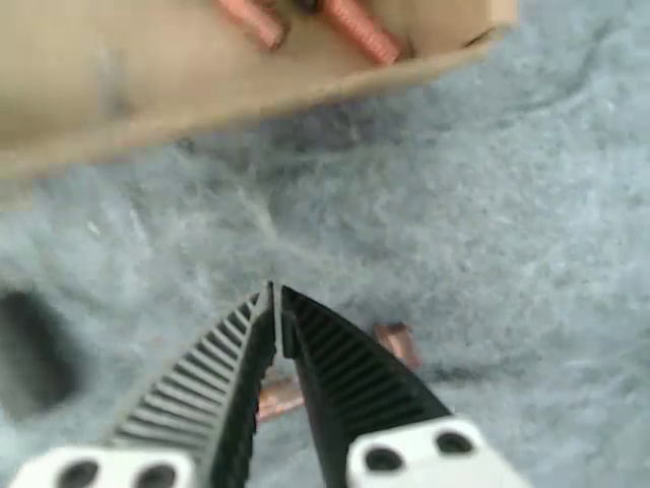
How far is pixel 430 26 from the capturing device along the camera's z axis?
125 millimetres

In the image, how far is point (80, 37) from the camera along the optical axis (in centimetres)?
12.6

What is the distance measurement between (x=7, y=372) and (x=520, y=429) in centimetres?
15.6

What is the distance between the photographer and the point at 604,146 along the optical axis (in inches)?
5.82

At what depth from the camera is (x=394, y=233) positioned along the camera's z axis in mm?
144

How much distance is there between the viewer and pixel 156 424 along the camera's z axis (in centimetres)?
8.2

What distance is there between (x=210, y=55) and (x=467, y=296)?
0.107 m

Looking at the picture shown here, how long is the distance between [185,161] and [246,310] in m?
0.051

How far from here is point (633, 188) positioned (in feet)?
0.493

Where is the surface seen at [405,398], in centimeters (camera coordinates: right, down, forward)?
(1.5, 2.9, 8.8)

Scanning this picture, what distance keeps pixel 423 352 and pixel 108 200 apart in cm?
10.7

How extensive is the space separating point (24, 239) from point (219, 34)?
0.081 meters

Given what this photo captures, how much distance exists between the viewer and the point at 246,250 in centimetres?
14.0

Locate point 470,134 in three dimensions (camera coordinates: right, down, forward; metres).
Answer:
(0.046, -0.035, 0.143)

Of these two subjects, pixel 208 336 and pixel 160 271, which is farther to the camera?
pixel 160 271

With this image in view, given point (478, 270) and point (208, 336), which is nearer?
point (208, 336)

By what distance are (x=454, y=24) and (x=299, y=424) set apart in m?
0.122

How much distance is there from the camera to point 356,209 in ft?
0.466

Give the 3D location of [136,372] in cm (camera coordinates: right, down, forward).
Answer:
(-5.7, 3.8, 13.9)

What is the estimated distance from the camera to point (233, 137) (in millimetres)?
136
